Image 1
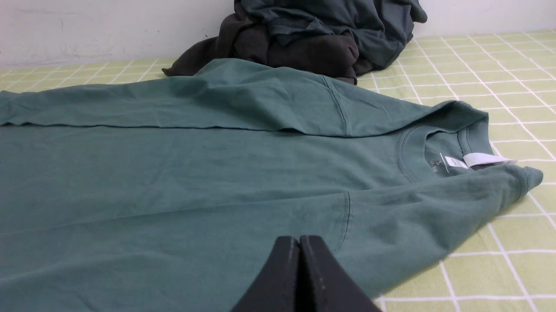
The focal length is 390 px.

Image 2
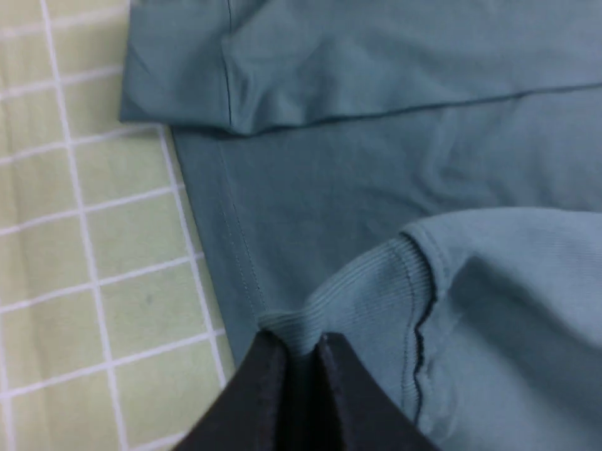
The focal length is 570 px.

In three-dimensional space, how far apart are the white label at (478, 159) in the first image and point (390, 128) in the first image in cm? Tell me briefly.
Around 9.2 cm, point to point.

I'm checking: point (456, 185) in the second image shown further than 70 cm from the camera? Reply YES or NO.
NO

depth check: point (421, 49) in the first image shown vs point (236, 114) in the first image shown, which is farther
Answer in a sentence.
Point (421, 49) in the first image shown sits farther back.

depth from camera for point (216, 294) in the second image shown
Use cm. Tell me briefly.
Close to 28.4 cm.

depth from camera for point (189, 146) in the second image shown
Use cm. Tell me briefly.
Somewhere near 31.3 cm.

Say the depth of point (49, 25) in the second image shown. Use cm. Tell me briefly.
34.0 cm, roughly.

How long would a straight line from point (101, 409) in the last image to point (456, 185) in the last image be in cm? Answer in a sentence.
That's roughly 21.4 cm.

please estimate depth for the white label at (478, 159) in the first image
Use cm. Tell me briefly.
Approximately 37.5 cm.

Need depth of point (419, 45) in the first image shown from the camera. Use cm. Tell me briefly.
About 66.8 cm from the camera.

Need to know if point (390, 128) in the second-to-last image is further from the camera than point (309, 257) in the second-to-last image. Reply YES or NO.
YES

